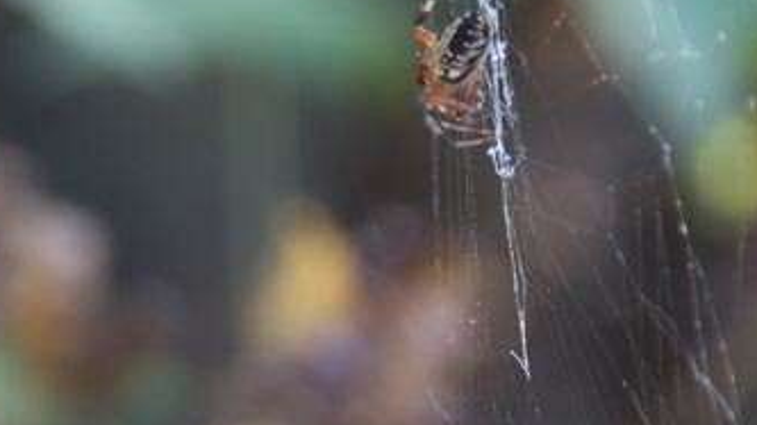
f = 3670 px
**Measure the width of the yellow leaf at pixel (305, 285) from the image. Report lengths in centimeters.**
1.4 cm.

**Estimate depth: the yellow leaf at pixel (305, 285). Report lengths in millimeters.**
478 mm.

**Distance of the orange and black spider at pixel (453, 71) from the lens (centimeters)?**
35.2 cm.

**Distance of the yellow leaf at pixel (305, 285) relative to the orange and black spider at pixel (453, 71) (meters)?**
0.129 m.

